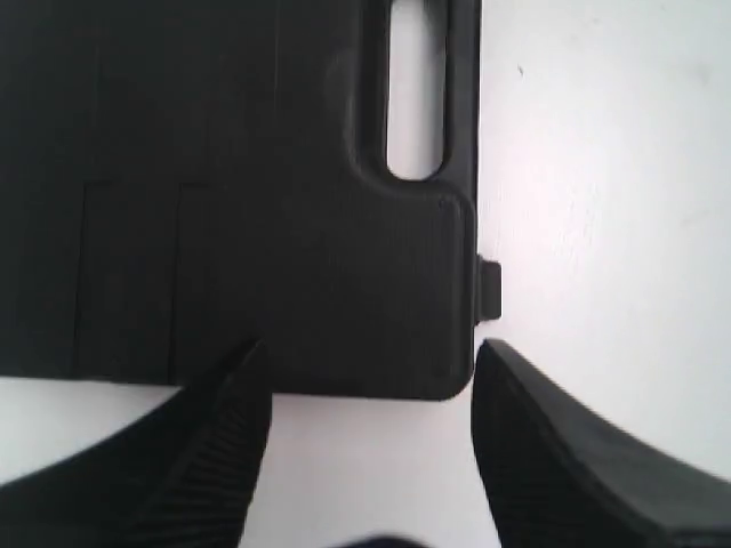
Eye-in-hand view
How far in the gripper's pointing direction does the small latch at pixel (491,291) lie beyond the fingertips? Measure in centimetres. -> 12.6 cm
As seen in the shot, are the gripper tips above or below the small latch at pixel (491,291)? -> below
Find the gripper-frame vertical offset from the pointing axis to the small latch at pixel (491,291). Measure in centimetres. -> 3.0 cm down
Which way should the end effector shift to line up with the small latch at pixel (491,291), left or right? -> right
